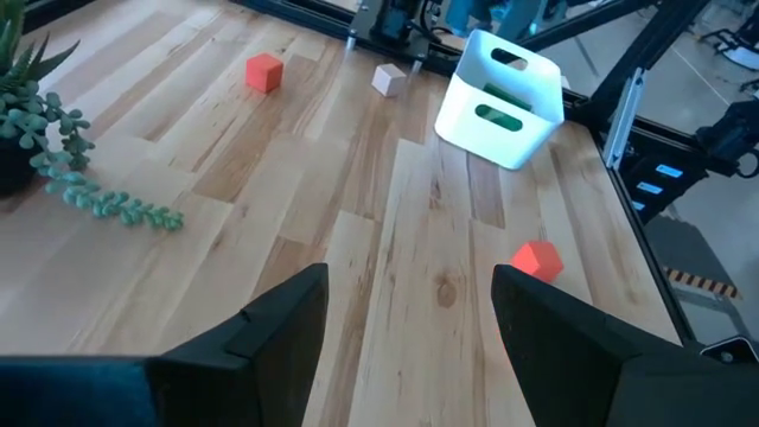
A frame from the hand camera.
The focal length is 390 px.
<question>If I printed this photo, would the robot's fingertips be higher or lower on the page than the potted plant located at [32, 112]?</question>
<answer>lower</answer>
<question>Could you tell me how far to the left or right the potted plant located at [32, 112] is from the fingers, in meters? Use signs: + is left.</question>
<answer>0.248</answer>
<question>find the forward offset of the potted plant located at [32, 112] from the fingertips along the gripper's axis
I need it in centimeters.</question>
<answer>17.0</answer>
